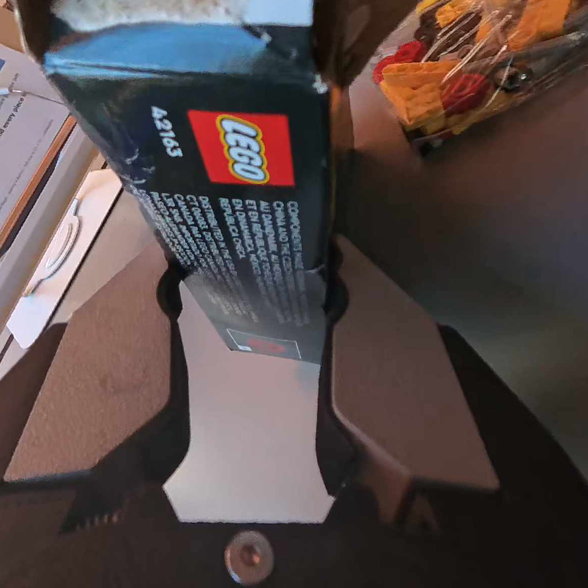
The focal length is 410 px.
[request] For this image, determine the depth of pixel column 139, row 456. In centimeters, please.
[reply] About 7 cm
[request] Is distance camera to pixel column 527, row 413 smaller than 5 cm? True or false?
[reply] False
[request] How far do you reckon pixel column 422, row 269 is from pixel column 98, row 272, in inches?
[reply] About 12 in
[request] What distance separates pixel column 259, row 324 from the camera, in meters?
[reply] About 0.13 m
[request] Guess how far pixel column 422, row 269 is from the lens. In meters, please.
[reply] About 0.17 m
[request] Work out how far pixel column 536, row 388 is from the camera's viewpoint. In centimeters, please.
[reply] About 13 cm
